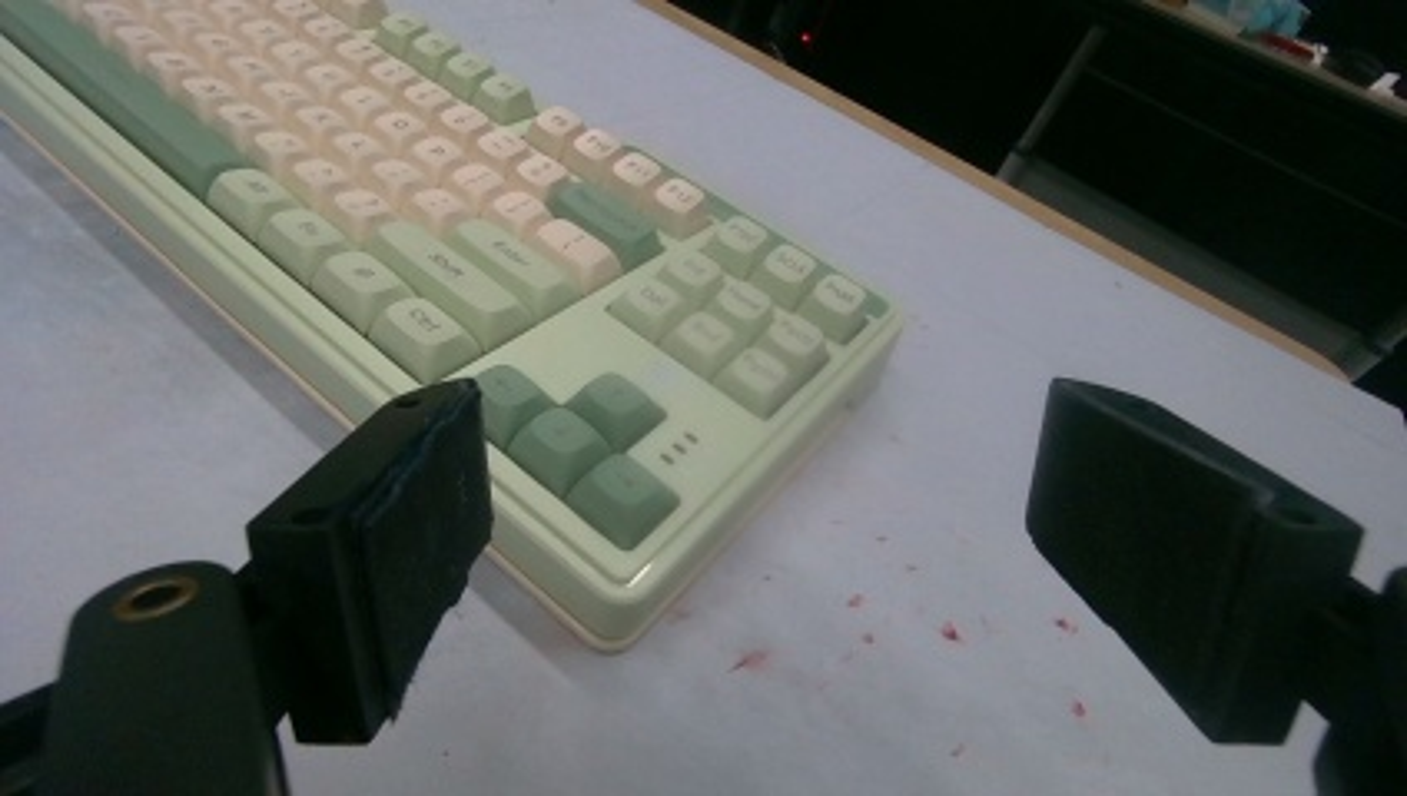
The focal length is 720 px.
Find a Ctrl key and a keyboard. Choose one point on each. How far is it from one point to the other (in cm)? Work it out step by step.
Ctrl key: at (416, 336), depth ≈ 17.5 cm
Keyboard: at (433, 233), depth ≈ 21.0 cm
Difference in the image plane ≈ 3.4 cm
Depth difference = 21.0 − 17.5 = 3.5 cm
Straight-line distance = √(difference in the image plane² + depth difference²) = √(3.4² + 3.5²) = 4.9 cm
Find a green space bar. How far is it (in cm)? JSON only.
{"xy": [111, 87], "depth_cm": 21.4}
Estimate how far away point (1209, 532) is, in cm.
7.1
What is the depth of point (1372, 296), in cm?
132.9
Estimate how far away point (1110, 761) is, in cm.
17.9
